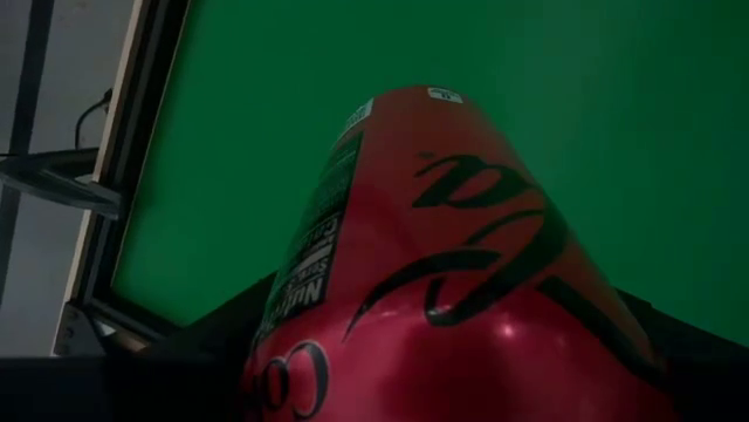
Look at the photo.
gap fingertips the can near (445, 258): 5.3 centimeters.
